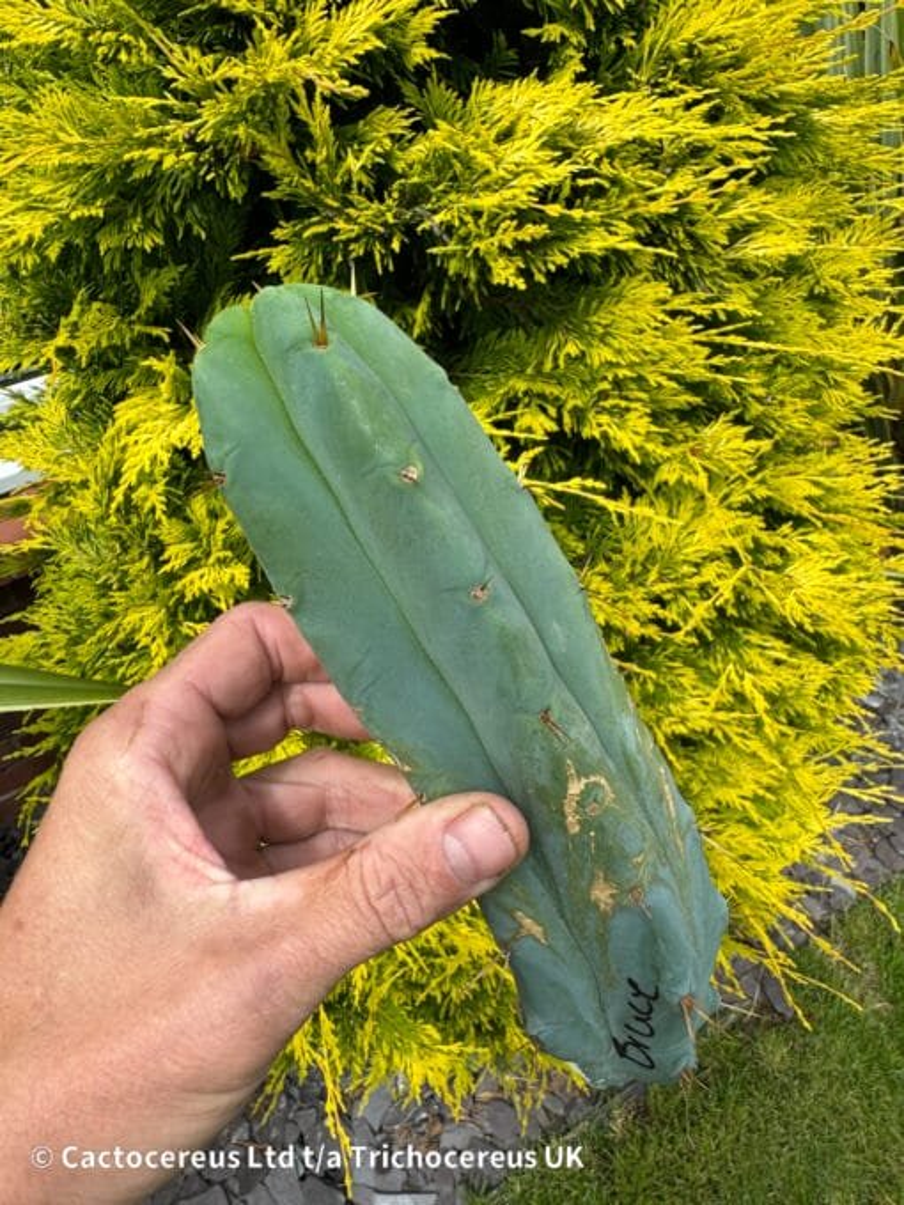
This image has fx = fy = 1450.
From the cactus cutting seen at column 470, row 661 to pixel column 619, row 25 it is 23 cm.
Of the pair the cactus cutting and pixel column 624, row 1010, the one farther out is pixel column 624, row 1010.
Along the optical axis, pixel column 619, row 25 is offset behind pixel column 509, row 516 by 13 cm.
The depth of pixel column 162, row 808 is 35 cm.
